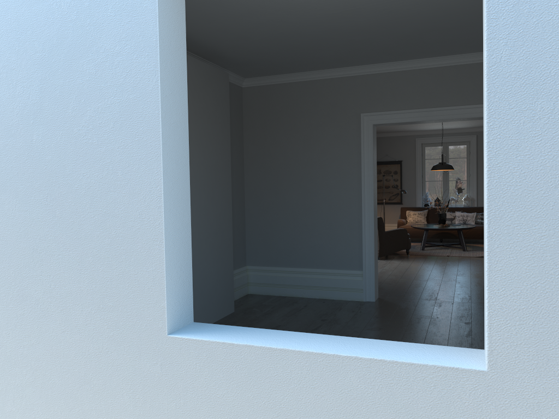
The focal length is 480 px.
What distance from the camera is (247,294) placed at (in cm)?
617

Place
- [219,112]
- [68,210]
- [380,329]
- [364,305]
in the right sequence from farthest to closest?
[364,305], [219,112], [380,329], [68,210]

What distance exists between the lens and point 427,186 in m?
12.4

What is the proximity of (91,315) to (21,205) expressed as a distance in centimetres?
61

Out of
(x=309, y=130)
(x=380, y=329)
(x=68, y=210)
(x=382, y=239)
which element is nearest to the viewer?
(x=68, y=210)

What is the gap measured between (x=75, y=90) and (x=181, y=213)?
0.69 metres

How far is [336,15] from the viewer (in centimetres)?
391

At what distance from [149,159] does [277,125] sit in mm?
4215

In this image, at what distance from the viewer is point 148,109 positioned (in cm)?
193

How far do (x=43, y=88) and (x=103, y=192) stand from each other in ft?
1.83

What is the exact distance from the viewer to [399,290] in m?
6.25

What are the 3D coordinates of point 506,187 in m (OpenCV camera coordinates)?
(0.69, -0.06, 1.47)

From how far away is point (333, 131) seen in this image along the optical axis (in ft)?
19.0

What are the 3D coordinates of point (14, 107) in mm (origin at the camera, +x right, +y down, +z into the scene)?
(-1200, -447, 2192)

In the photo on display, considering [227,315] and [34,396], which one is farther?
[227,315]

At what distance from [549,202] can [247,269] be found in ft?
16.5

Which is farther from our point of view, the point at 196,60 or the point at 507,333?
the point at 196,60

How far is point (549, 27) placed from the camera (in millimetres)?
1411

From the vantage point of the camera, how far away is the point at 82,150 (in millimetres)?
2061

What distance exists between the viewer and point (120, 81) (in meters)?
1.97

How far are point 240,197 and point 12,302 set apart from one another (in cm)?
399

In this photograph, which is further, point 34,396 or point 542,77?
point 34,396

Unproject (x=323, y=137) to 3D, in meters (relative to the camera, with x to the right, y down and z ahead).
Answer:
(0.53, -0.83, 5.83)
